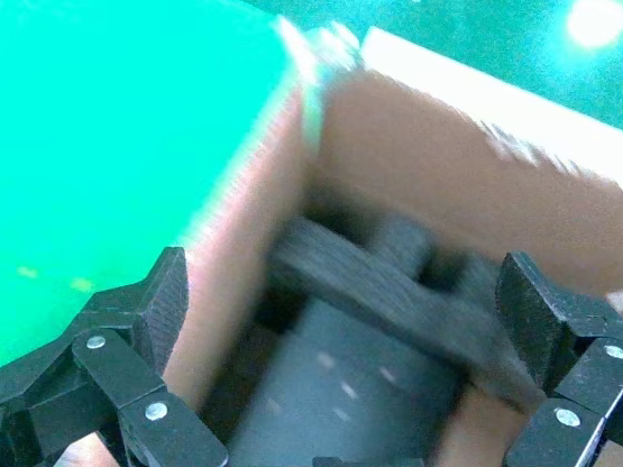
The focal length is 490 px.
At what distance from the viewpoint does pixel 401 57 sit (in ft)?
1.581

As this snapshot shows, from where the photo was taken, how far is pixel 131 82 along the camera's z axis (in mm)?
474

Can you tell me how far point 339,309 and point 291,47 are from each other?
260 millimetres

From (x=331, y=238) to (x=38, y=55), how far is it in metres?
0.351

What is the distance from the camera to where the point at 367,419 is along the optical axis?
43.6 centimetres

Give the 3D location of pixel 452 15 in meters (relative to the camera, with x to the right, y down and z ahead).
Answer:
(0.143, -0.221, 0.493)

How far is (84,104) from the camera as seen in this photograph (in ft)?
1.539

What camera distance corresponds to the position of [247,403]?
1.475ft

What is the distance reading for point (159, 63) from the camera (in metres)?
0.478

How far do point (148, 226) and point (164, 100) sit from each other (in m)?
0.123

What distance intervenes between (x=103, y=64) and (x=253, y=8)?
157mm

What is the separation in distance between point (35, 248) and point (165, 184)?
0.428ft

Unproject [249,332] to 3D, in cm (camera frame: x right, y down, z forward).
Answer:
(-5.8, 9.4, 46.4)

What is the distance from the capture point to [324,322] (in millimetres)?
436

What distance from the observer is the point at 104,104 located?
1.541 feet

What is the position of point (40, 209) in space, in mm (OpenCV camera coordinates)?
(-249, -22, 451)

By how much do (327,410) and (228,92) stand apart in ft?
1.024

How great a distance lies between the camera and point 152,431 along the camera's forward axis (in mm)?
78
